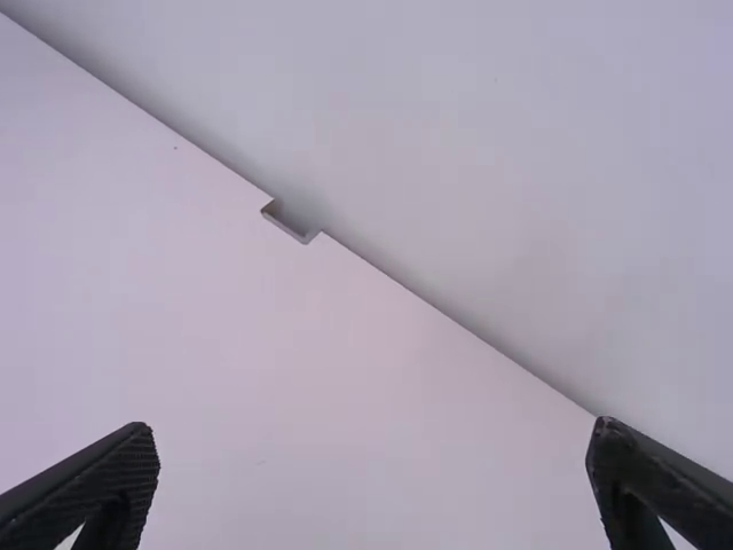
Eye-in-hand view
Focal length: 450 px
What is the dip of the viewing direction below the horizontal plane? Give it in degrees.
48
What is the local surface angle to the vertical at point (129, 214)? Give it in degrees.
90
